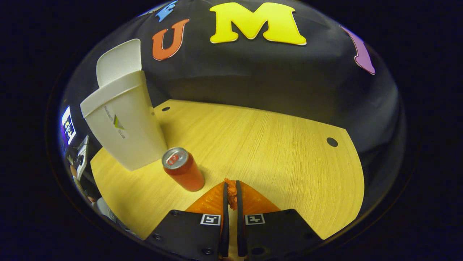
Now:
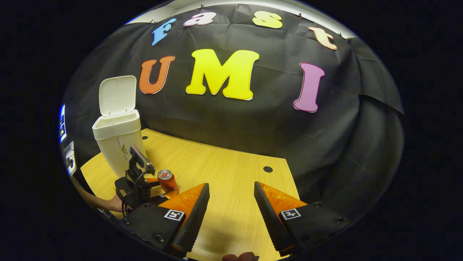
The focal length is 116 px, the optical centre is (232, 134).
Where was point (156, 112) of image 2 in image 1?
[176, 76]
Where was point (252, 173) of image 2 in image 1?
[314, 147]
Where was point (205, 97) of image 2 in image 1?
[239, 44]
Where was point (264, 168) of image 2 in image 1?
[328, 140]
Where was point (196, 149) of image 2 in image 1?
[233, 114]
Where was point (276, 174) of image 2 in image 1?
[343, 150]
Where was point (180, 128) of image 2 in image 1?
[209, 89]
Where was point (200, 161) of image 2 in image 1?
[240, 129]
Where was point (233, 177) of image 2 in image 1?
[291, 154]
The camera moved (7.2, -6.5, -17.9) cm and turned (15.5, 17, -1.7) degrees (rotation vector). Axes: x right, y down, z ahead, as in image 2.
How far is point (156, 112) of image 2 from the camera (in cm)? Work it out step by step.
Match in image 1: (176, 76)
Lens distortion: too large to triangulate
Depth by eye ~ 64.2 cm
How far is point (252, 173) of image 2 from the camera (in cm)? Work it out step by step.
Match in image 1: (314, 147)
Lens distortion: too large to triangulate
Depth by eye ~ 53.3 cm
